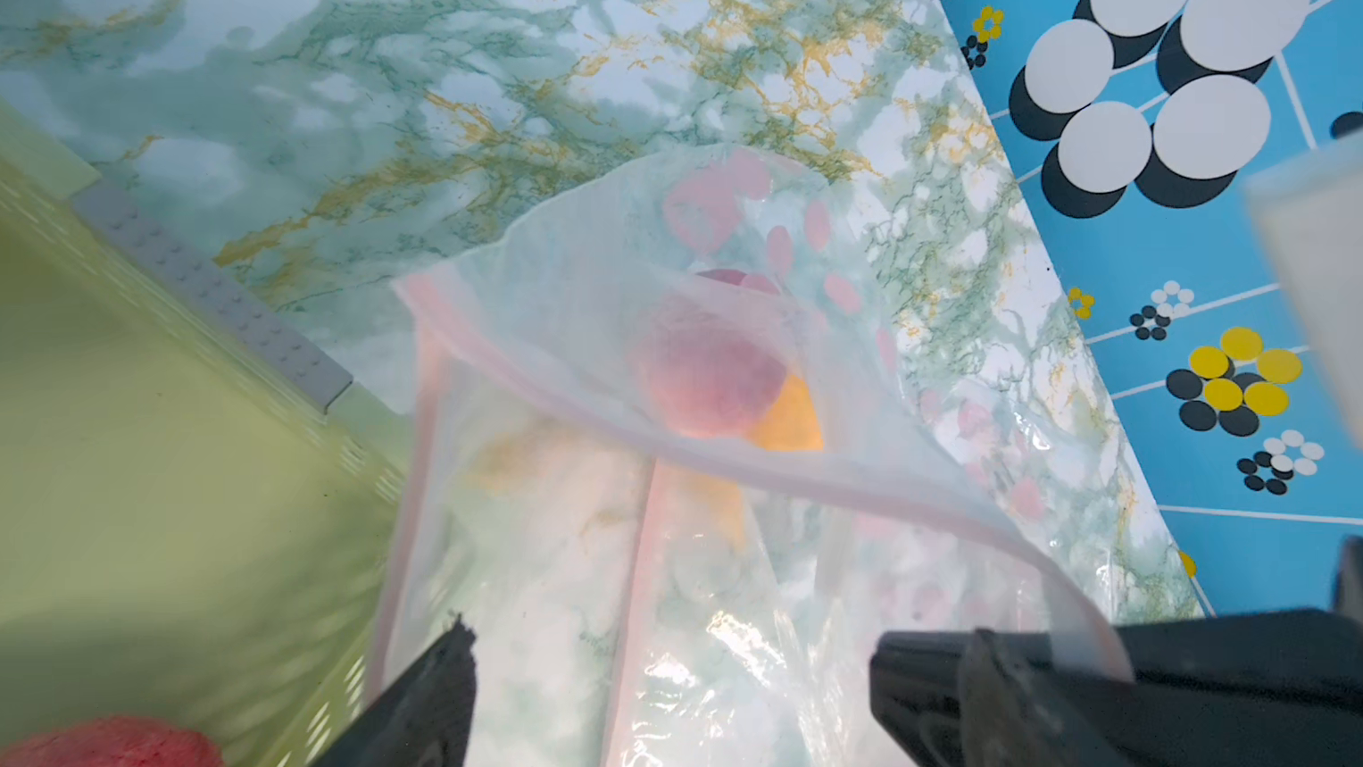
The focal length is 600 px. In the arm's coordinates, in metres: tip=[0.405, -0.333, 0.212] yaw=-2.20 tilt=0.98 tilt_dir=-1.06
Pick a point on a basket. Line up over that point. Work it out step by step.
Basket: pixel (112, 515)
Spot straight below the gripper: (466, 615)
Gap right in the picture ≈ -0.117 m
Gap up in the picture ≈ 0.032 m
Picture right, in the arm's axes = (cos(yaw), sin(yaw)) = (cos(-2.20), sin(-2.20)) = (-0.589, -0.808)
Picture up, in the arm's axes = (-sin(yaw), cos(yaw)) = (0.808, -0.589)
Move = gap right * picture right + gap up * picture up = -0.117 * (-0.589, -0.808) + 0.032 * (0.808, -0.589) = (0.095, 0.076) m
Goal = tip + move = (0.405, -0.333) + (0.095, 0.076) = (0.500, -0.257) m
Length of the move = sqrt(0.095^2 + 0.076^2) = 0.122 m
Lined up before moving (within 0.02 m)? 0.122 >= 0.02, so no
